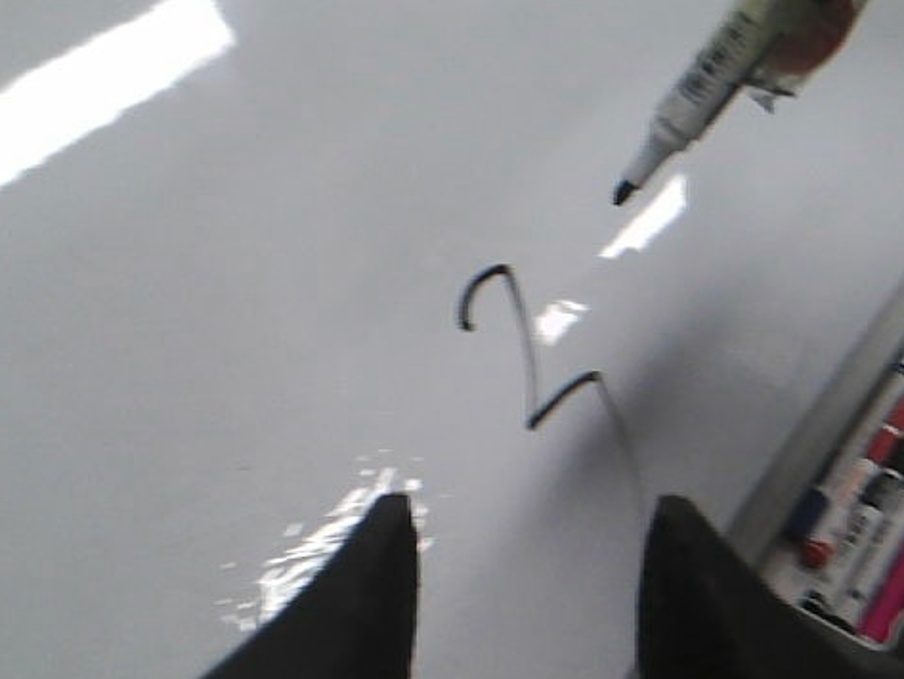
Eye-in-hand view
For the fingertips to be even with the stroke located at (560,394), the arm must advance 0.224 m.
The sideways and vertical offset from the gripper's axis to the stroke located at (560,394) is 0.014 m to the right and 0.089 m down.
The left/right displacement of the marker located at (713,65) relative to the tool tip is 0.046 m to the right.
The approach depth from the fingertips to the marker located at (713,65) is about 0.133 m.
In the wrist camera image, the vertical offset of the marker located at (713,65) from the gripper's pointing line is 0.044 m up.
